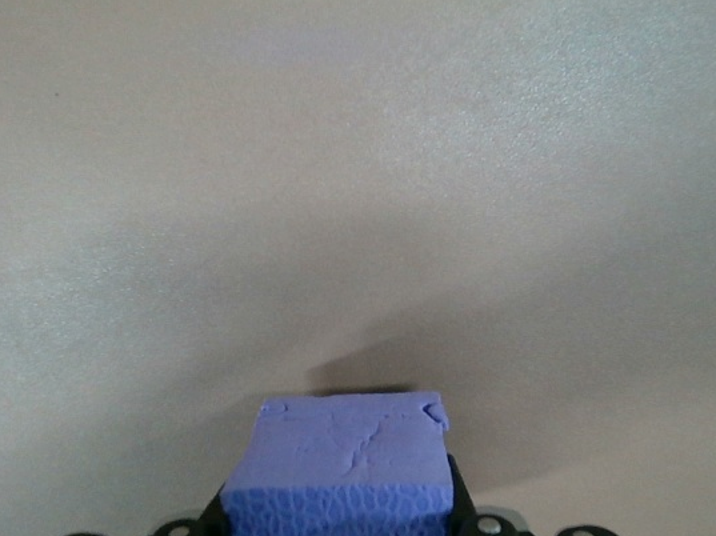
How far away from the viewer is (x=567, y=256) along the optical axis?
0.607 ft

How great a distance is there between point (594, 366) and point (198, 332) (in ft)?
0.493

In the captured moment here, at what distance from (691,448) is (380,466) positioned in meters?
0.144

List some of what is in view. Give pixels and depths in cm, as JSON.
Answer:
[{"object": "purple block", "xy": [346, 499], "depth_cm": 11.9}]

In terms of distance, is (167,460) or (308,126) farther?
(167,460)

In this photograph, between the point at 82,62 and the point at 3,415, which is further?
the point at 3,415

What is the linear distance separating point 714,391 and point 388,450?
5.54 inches

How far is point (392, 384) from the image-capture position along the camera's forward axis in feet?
0.639

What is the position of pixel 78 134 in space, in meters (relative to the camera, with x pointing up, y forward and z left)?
(0.047, 0.186, 0.098)

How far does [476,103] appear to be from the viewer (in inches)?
7.02

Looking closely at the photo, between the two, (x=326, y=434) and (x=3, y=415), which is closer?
(x=326, y=434)

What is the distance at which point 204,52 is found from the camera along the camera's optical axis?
180 mm

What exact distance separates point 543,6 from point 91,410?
221 mm

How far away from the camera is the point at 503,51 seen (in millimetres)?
175

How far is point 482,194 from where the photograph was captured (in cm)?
18.3

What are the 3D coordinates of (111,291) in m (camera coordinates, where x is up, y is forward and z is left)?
(-0.009, 0.194, 0.091)

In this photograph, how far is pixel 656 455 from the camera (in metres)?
0.195

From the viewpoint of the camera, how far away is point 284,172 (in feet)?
0.606
